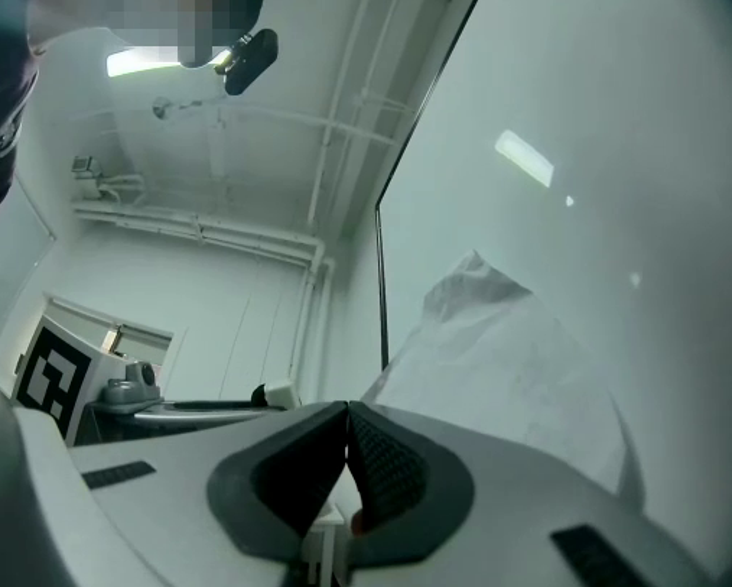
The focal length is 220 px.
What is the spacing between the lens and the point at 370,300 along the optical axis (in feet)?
5.265

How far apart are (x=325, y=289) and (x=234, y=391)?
131.1 cm

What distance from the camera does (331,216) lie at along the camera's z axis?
8.047 feet

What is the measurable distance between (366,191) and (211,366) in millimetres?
2375

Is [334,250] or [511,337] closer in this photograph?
[511,337]

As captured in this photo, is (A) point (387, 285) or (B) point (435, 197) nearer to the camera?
(B) point (435, 197)

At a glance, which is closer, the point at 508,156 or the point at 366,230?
the point at 508,156

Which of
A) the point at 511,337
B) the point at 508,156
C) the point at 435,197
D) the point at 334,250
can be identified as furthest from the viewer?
the point at 334,250

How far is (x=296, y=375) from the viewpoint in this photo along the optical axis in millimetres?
1753

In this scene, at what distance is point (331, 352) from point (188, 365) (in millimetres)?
1298

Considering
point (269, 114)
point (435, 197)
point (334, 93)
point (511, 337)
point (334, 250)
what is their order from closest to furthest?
1. point (511, 337)
2. point (435, 197)
3. point (334, 93)
4. point (269, 114)
5. point (334, 250)

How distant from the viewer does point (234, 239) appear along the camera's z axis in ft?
6.616

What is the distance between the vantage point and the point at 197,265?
1.981 metres

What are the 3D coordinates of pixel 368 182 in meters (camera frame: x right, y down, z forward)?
(0.046, -1.229, 2.281)

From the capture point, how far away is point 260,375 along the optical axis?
1.666 m

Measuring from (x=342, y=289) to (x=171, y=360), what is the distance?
1854mm

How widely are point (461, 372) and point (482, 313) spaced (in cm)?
4.7

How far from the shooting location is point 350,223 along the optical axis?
2.707 m

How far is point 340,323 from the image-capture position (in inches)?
86.39

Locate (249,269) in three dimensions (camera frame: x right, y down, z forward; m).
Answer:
(-1.275, -0.265, 2.176)

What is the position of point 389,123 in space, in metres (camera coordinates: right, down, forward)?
(0.247, -1.606, 1.772)

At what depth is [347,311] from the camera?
88.46 inches

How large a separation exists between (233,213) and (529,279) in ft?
10.509
